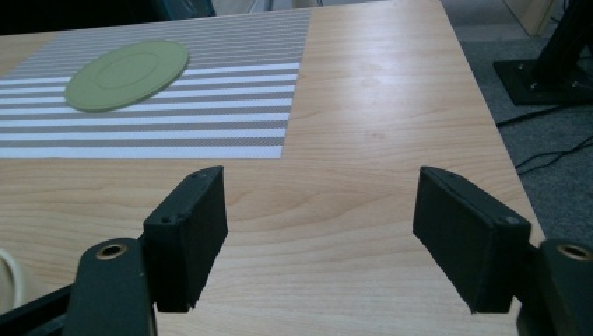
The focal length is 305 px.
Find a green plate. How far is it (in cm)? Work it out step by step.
Location: (127, 74)
Edges: (66, 97), (189, 52)
Span in the image = √((189 - 66)² + (97 - 52)²) = 131 px
True span ≈ 15.8 cm
Depth = focal length × true span / span in the image = 305 × 15.8 / 131 = 36.8 cm
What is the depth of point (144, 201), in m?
0.25
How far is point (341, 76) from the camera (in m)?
0.33
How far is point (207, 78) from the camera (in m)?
0.36
